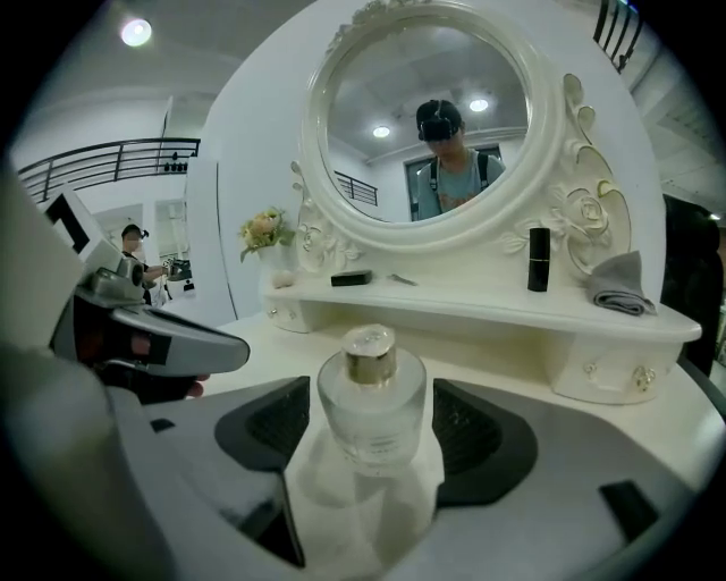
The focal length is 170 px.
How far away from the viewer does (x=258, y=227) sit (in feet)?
1.387

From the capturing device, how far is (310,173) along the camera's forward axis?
1.164ft

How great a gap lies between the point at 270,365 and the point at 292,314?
0.370 feet

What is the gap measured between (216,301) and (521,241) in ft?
5.554

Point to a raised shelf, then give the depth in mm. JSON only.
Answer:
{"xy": [478, 309], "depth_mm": 141}

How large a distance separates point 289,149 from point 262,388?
59.8 cm

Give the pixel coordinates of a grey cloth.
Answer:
(621,299)

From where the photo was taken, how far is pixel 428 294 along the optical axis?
0.195 m

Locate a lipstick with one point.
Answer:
(538,260)

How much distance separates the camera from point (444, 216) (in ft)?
0.737

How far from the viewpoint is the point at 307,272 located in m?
0.437

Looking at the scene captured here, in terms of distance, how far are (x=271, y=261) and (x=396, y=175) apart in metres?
2.516

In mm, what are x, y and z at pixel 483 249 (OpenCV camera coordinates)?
(164, -60, 206)

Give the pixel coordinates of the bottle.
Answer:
(371, 401)

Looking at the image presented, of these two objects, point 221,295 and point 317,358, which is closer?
point 317,358

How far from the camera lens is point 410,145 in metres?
1.956

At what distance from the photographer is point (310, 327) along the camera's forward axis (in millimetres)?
334

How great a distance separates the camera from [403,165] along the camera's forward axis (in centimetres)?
213.1

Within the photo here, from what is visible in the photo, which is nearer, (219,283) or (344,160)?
(219,283)

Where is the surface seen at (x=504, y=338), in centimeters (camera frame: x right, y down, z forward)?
(20.0, 6.7, 20.3)

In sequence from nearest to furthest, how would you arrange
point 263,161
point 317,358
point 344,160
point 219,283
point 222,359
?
point 222,359 < point 317,358 < point 263,161 < point 219,283 < point 344,160

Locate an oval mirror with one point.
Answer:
(431, 124)
